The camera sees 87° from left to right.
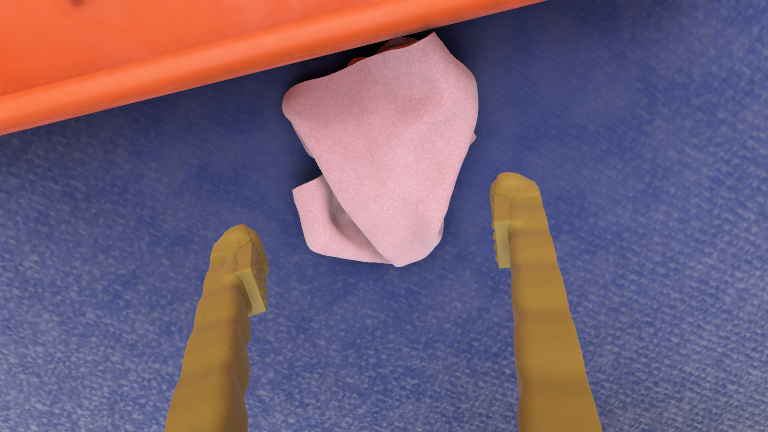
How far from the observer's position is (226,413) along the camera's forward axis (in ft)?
0.269

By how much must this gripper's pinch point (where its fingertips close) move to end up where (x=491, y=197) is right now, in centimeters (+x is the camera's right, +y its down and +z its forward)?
(4.6, -1.1, -1.3)

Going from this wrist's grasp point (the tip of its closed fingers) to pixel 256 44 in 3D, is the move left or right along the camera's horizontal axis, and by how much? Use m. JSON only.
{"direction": "left", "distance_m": 0.059}

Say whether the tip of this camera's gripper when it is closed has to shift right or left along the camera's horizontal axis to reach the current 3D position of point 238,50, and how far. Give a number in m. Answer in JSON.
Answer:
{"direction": "left", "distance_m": 0.068}

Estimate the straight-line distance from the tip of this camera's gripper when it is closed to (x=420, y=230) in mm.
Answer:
161

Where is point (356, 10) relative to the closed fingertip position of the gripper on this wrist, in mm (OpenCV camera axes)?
(-10, -102, 20)

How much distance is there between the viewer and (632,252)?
39.8 centimetres

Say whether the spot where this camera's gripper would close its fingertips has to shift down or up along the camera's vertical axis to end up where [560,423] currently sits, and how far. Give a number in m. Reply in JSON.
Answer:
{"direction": "down", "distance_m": 0.028}

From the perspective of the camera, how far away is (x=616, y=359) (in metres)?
0.445

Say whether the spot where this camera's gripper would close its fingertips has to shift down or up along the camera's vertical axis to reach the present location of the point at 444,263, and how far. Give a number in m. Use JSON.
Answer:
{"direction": "down", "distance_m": 0.043}

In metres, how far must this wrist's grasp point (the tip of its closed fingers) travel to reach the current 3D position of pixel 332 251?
0.191

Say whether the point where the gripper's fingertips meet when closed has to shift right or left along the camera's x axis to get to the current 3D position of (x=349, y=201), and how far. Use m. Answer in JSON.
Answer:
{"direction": "left", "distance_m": 0.025}

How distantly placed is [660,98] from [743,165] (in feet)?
0.356

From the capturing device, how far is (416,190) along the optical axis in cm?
31.7

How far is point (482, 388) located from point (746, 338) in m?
0.289

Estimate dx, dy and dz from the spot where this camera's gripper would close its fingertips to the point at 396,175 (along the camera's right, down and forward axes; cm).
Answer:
(1.3, -3.5, 13.8)

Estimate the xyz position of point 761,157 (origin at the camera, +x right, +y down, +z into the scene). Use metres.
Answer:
(0.342, -0.053, 0.365)

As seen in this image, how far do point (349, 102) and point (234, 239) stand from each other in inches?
7.23

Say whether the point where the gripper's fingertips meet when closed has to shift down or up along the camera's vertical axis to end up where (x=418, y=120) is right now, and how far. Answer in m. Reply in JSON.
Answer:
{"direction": "up", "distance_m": 0.074}

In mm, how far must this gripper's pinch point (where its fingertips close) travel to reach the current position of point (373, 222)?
160
